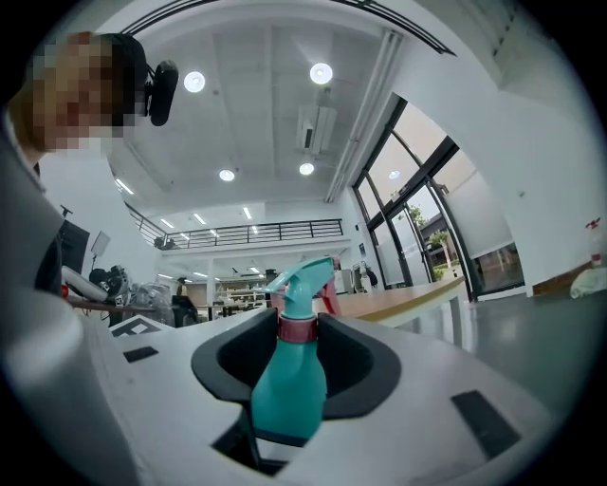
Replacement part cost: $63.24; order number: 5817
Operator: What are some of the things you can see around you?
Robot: I can see a teal spray bottle, a person, a table, glass doors and an upper-level railing.
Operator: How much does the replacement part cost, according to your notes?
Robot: $63.24
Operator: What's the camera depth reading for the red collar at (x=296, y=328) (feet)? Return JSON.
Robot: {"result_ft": 0.3}
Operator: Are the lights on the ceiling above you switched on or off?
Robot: Switched on
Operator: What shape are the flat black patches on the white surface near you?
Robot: They are roughly rectangular.
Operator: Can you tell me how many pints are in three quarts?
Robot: There are six pints in three quarts.
